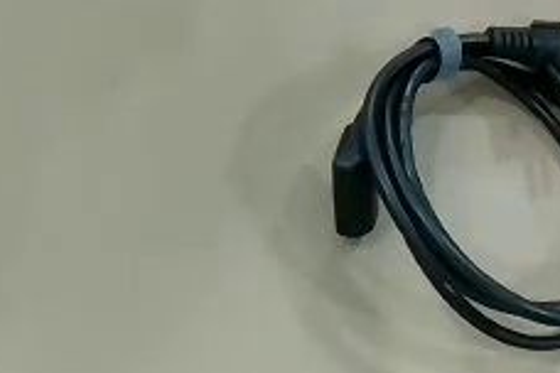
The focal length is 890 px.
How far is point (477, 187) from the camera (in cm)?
39.0
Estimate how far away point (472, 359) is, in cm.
36.1
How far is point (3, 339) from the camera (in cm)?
34.0
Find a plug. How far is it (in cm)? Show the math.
Location: (352, 177)
Edges: (354, 121), (354, 239)
Apparent size = 239 − 121 = 118 px
Actual size ≈ 4.9 cm
Distance = focal length × actual size / apparent size = 890 × 4.9 / 118 = 37.0 cm
